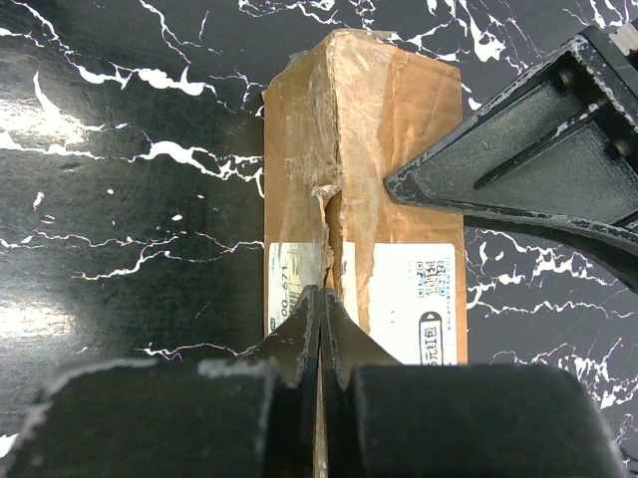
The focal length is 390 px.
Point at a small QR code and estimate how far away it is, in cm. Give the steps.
Position in the image: (433, 278)
Endpoints: (431, 261), (433, 295)
Span in pixels = √((433 − 431)² + (295 − 261)²) = 34 px
Real span ≈ 1.6 cm
Distance = focal length × real span / span in pixels = 390 × 1.6 / 34 = 18.4 cm
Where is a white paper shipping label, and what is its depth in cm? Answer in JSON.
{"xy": [413, 281], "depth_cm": 17.0}
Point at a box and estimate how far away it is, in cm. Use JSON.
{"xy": [360, 105], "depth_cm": 15.2}
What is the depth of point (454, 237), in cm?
17.9
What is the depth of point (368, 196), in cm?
15.7
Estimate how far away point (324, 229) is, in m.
0.155
